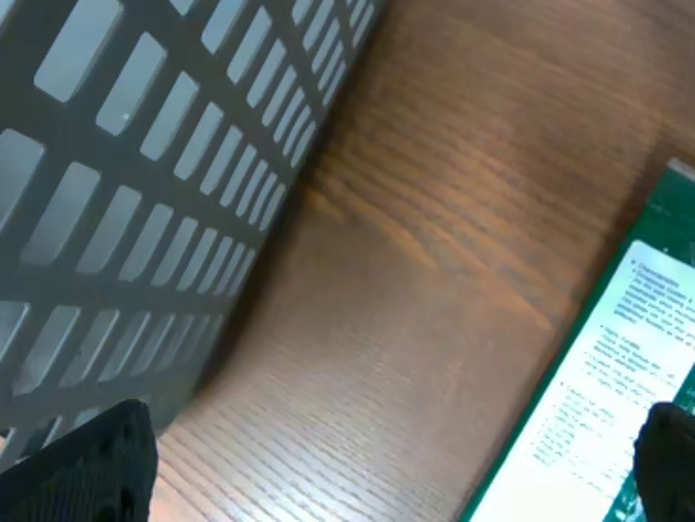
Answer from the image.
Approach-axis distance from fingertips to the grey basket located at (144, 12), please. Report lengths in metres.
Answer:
Roughly 0.091 metres ahead of the tips.
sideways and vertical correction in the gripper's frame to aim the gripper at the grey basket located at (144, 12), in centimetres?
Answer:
Move 6.2 centimetres left and 5.1 centimetres up.
